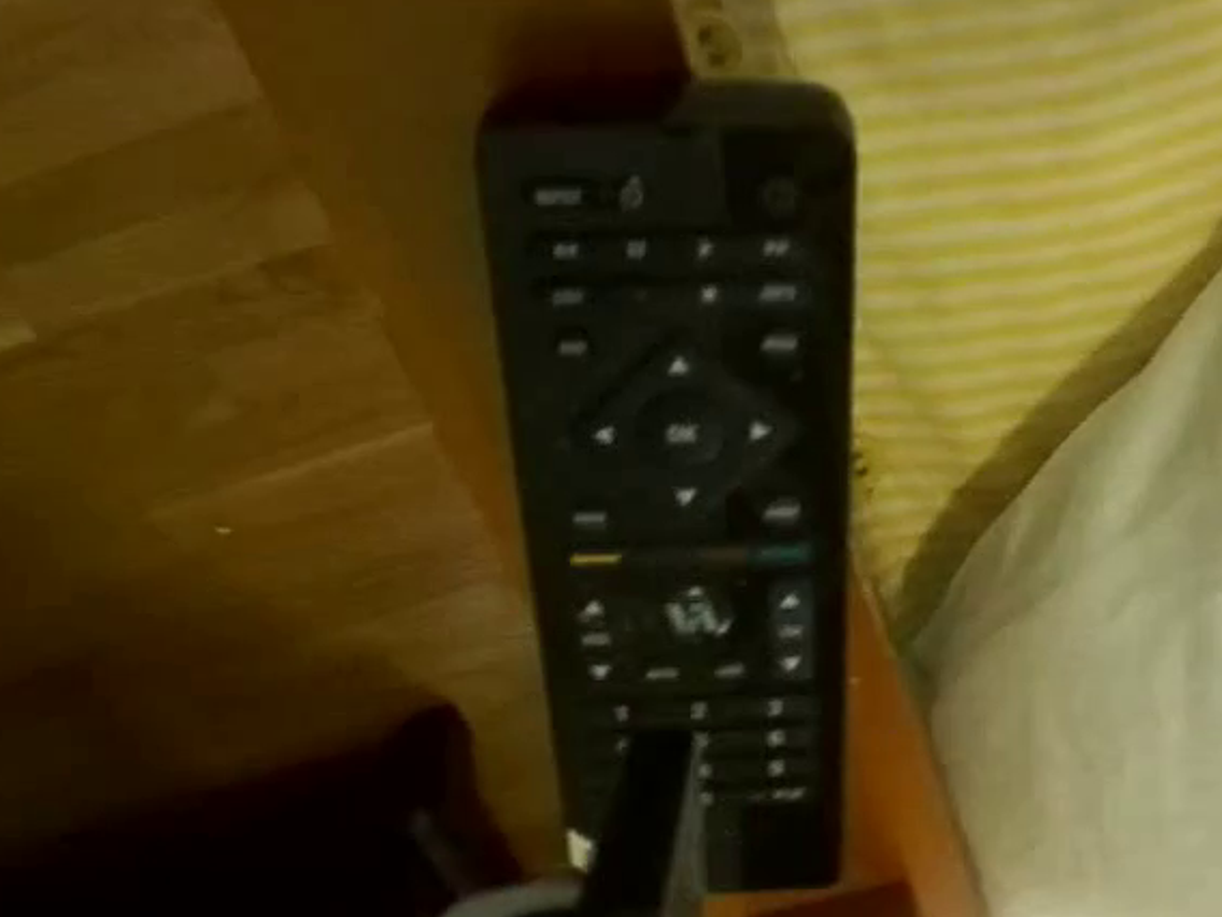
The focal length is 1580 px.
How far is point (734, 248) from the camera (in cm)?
23.5
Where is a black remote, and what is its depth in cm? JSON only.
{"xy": [670, 201], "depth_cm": 23.1}
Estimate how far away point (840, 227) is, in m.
0.23
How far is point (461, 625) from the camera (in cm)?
152.5
